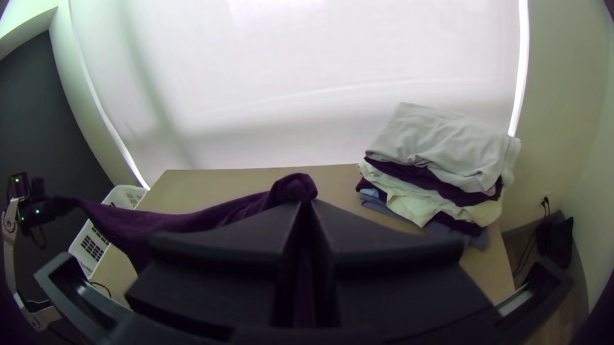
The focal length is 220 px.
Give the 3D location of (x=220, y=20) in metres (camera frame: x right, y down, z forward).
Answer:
(-0.256, -0.370, 0.532)

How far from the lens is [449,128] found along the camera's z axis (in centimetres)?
36.3

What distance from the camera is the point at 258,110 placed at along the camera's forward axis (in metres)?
0.684

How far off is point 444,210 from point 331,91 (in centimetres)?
42.8

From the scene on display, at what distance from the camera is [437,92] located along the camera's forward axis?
1.792ft

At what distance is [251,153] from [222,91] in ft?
0.826

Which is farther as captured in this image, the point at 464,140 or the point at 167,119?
the point at 167,119

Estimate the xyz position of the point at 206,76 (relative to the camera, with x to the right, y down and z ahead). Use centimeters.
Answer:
(-33.1, -22.9, 64.4)

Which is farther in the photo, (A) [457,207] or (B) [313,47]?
(B) [313,47]

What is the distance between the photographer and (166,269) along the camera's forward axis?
0.116 feet

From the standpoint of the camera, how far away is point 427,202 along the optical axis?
38.9 centimetres

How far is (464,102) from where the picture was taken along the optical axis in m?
0.539

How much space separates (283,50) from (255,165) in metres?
0.442

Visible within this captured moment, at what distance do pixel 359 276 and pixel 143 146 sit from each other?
1.206 meters

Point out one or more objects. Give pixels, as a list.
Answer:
- t-shirt [192,220]

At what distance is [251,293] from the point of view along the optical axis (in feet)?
0.110

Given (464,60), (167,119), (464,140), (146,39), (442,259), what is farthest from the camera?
(167,119)

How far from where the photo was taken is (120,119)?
820mm
